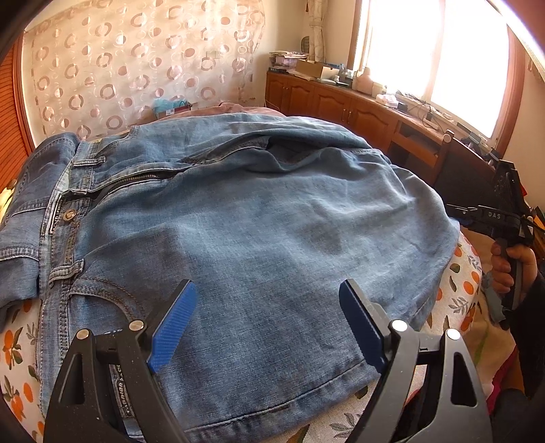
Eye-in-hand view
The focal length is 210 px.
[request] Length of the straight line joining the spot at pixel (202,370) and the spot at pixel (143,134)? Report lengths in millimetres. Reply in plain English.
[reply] Around 311 millimeters, point to point.
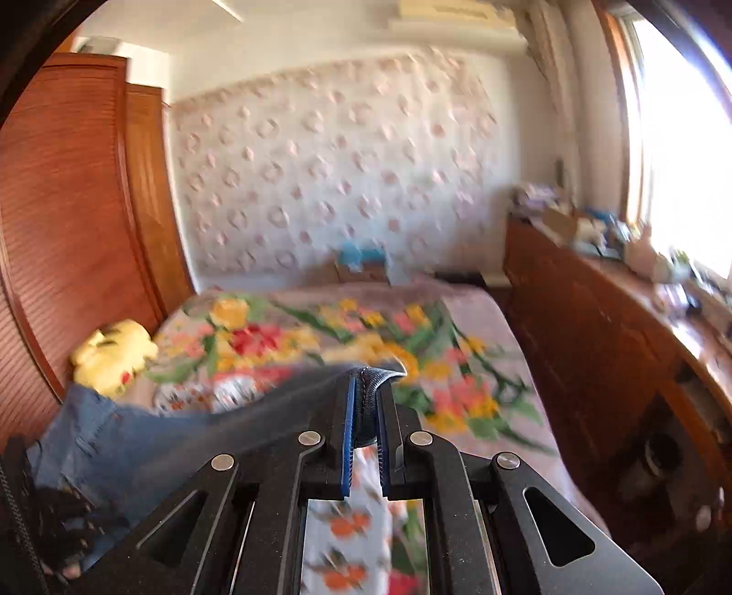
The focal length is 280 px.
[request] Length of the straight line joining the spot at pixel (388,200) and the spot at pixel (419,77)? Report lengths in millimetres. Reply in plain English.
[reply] Around 860 millimeters, point to point.
